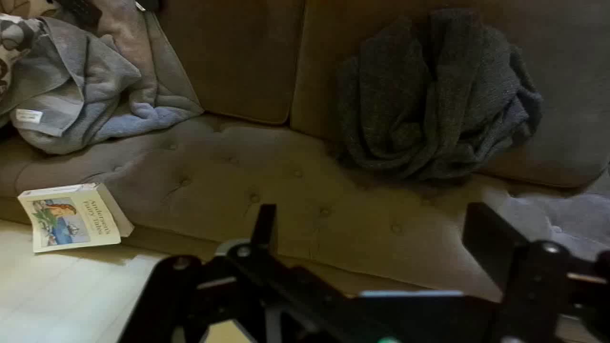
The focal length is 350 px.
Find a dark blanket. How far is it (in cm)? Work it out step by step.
Position in the image: (436, 100)
Opposite edges: (335, 100), (536, 90)
Size in the image = sqrt((536 - 335)^2 + (100 - 90)^2) = 201 px
True size: about 40.7 cm
Distance from the camera = focal length * true size / size in the image = 350 * 40.7 / 201 = 70.9 cm
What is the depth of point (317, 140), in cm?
93.1
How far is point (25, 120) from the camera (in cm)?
72.2
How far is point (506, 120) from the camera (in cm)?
69.7
